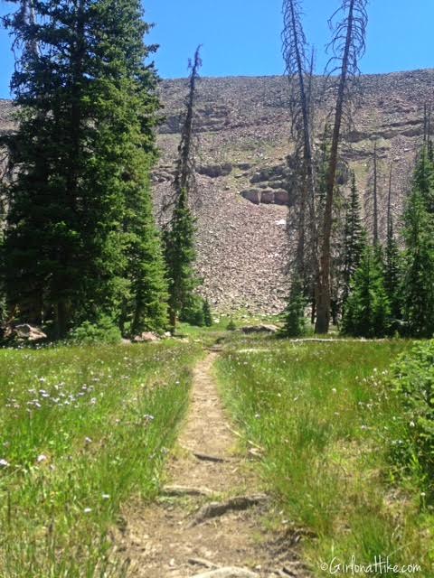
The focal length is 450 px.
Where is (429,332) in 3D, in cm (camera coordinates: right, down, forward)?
(1066, 220, 2245)

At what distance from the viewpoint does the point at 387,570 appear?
7.84ft

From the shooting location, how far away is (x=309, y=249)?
31328 mm

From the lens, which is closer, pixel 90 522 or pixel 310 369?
pixel 90 522

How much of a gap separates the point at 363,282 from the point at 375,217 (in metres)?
33.0

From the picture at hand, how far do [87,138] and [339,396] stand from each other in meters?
15.7

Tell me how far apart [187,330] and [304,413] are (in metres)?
34.4

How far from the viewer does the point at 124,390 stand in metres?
6.95

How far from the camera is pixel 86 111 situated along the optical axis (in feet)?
59.1

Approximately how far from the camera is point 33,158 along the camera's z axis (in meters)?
17.0

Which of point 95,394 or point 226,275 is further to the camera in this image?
point 226,275

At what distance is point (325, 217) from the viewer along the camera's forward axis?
68.0 ft

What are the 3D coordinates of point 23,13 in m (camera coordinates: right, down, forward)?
(-9.74, -13.87, 22.42)

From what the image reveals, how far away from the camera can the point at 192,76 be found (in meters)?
31.1

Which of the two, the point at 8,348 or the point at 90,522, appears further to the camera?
the point at 8,348

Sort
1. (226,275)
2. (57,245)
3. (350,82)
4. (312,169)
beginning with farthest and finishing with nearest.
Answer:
(226,275), (312,169), (350,82), (57,245)

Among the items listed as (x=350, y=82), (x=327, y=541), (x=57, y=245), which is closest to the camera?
(x=327, y=541)

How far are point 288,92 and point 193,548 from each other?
25.7 meters

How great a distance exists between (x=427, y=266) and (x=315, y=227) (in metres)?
7.34

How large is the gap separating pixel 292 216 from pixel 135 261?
1735cm

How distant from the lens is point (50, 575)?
2.16m

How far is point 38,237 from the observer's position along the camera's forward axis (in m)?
16.6

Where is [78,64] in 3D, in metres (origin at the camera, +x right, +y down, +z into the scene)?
(-5.63, -9.11, 18.11)
